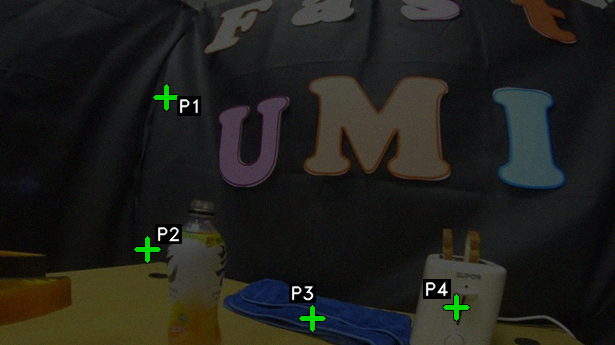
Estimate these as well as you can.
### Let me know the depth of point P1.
Around 1285 millimetres

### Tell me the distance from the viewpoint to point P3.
Around 460 millimetres

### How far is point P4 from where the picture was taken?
Around 354 millimetres

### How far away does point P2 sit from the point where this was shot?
Around 1060 millimetres

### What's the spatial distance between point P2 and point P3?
Around 889 millimetres

